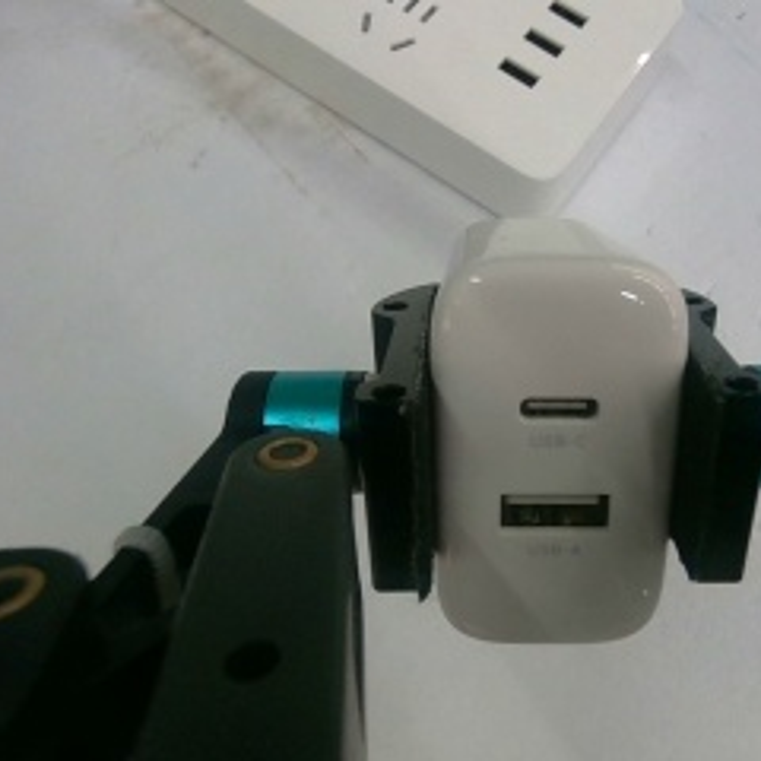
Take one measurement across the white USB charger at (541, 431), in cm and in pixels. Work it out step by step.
Physical span ~ 3.3 cm
Edges: (439, 431), (676, 431)
Span in pixels = 676 - 439 = 237 px
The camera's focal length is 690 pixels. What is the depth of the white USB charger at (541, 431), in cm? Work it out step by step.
Distance = focal length * physical span / span in pixels = 690 * 3.3 / 237 = 9.6 cm
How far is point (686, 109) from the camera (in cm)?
24.2
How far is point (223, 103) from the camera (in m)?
0.231
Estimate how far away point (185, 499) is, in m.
0.078
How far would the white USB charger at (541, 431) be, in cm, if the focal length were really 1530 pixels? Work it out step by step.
Distance = focal length * physical span / span in pixels = 1530 * 3.3 / 237 = 21.3 cm
